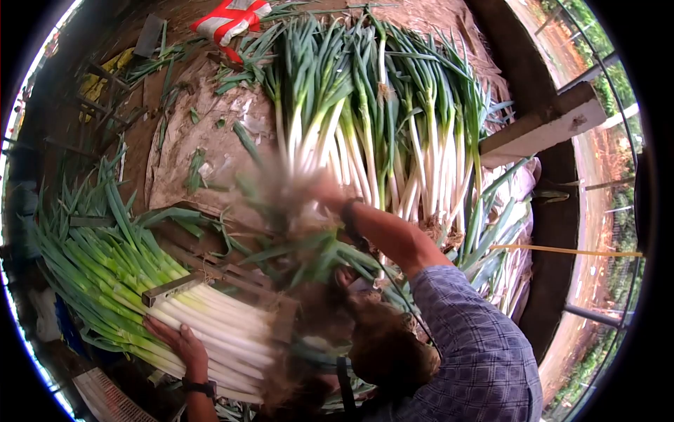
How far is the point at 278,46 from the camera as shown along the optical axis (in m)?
0.781

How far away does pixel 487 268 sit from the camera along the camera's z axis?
0.621 meters

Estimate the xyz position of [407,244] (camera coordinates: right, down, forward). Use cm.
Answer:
(13.9, 6.8, 33.1)

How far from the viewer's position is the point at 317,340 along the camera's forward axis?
672mm

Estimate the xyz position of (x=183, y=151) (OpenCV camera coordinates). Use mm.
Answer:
(-570, -209, 726)

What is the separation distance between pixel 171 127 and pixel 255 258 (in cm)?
66.2

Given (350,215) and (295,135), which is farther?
(295,135)

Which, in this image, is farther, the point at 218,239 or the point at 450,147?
the point at 218,239

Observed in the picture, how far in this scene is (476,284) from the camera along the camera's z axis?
1.967 ft

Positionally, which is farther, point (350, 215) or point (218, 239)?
point (218, 239)

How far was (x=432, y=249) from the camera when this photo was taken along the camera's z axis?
0.304m

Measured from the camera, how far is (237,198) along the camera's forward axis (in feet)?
2.327

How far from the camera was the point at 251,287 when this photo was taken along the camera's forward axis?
20.37 inches

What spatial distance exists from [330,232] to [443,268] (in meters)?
0.393

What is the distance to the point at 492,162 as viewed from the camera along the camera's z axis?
56.7 cm

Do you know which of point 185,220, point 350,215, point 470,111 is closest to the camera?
point 350,215

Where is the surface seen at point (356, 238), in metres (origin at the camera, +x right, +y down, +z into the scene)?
(0.074, 0.078, 0.463)

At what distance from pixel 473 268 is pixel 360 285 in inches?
15.17

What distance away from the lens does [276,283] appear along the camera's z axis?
0.692 m

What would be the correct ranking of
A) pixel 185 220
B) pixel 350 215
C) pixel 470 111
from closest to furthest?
1. pixel 350 215
2. pixel 470 111
3. pixel 185 220

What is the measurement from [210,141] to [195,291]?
1.883ft

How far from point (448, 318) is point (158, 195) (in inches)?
36.29

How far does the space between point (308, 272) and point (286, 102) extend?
593 millimetres
